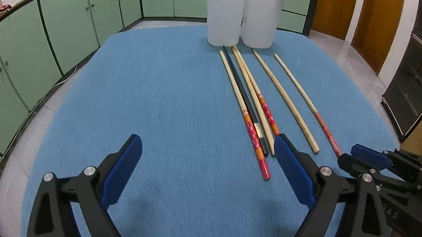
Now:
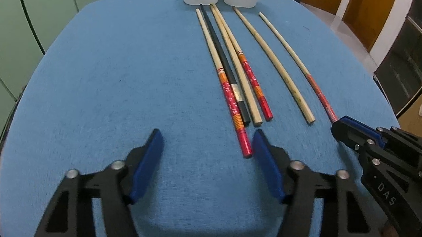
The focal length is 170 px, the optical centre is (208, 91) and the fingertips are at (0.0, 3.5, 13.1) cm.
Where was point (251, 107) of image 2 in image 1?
[269, 141]
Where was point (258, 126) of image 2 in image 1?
[275, 156]
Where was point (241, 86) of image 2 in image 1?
[262, 124]
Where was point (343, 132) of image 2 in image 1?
[349, 163]
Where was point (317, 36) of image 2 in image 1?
[325, 75]
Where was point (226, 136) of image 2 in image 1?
[250, 164]
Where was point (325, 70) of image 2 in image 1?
[331, 107]
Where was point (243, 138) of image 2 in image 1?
[263, 166]
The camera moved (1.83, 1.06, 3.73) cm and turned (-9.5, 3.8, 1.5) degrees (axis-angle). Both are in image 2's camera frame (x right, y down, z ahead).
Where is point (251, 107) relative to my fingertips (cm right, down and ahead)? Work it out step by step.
Match in image 1: (269, 141)
Lens distortion: small
Without the rotation = (269, 141) rotated by (9.5, -3.8, -1.5) degrees = (256, 109)
Shift in x = 256 - 251 = 5 px, too small to triangulate
Depth by eye ≈ 13.8 cm
Right of the camera = (x - centre x) × depth / focal length = (251 - 208) × 13.8 / 170 = 3.5 cm
Down from the camera = (y - centre y) × depth / focal length = (107 - 91) × 13.8 / 170 = 1.3 cm
Offset = (right, down, depth) - fingertips = (3.5, 1.3, 13.8) - (0.0, 3.5, 13.1) = (3.5, -2.2, 0.7) cm
Between the fingers? no
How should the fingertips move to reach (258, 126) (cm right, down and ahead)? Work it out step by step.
Match in image 1: (275, 156)
Lens distortion: too large to triangulate
Depth by eye ≈ 13.2 cm
Right of the camera ≈ 4.1 cm
Down from the camera ≈ 2.9 cm
Offset = (right, down, depth) - fingertips = (4.1, 2.9, 13.2) - (0.0, 3.5, 13.1) = (4.1, -0.6, 0.1) cm
Between the fingers? maybe
